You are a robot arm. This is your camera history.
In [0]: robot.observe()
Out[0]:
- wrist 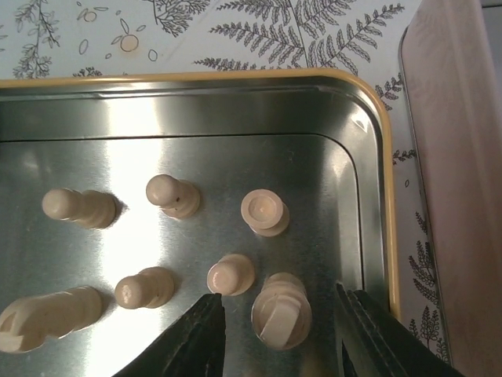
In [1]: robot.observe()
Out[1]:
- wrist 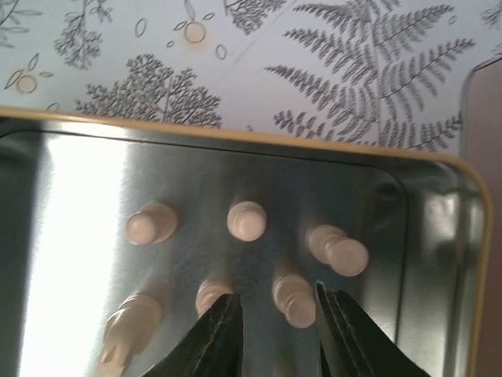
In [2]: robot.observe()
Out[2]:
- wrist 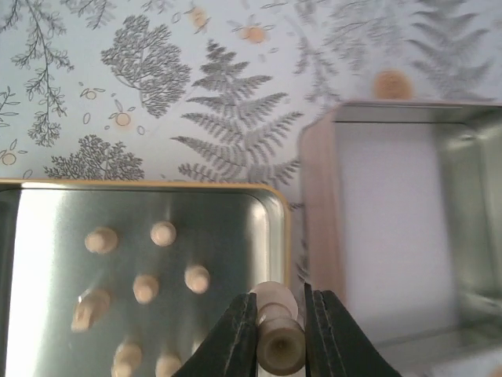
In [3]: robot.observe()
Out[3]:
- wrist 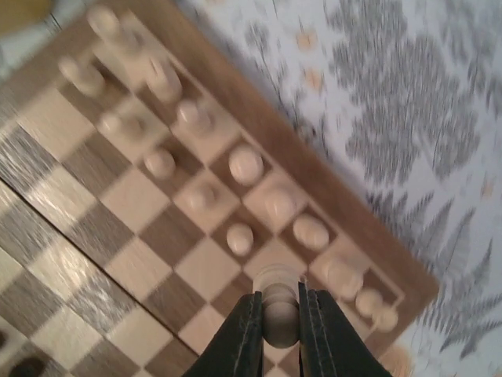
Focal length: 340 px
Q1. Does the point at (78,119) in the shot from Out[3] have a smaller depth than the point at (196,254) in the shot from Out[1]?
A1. no

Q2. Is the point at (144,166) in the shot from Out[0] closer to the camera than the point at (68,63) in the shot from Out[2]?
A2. yes

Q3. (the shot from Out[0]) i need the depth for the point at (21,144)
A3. about 6.3 in

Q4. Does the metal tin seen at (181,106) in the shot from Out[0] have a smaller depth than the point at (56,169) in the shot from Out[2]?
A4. yes

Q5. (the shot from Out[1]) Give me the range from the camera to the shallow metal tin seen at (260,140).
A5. about 3.7 in

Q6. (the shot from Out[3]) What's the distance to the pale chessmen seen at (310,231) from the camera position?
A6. about 8.2 in

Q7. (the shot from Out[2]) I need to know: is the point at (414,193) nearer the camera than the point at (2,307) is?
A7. no

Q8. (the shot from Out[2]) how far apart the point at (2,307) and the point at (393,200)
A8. about 11.2 in

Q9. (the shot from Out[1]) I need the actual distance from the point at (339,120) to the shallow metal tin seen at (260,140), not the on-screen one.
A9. about 2.9 in

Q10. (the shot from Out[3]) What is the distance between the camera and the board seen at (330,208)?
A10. about 8.5 in

